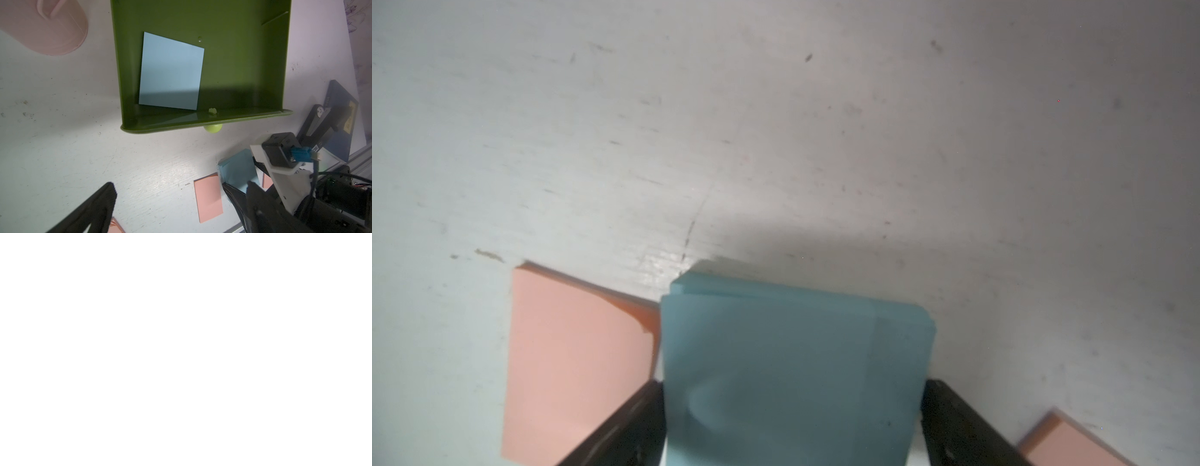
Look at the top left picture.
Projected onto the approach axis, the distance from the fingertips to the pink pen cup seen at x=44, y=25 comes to 9.3cm.
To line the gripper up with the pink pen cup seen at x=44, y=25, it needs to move 14.1cm left.
